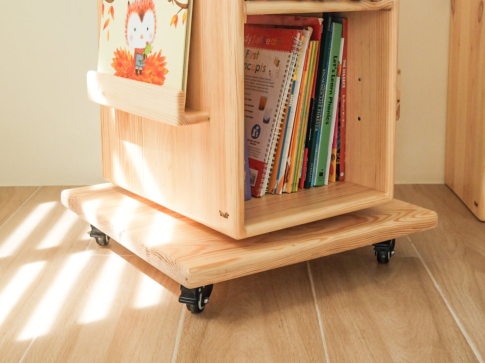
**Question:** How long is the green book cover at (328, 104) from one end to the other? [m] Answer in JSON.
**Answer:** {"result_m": 0.28}

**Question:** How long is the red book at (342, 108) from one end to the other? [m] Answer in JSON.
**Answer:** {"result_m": 0.28}

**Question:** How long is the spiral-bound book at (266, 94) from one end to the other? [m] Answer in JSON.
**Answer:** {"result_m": 0.28}

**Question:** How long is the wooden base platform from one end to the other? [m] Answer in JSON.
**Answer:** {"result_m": 0.59}

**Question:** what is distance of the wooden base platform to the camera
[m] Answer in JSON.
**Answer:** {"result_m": 1.39}

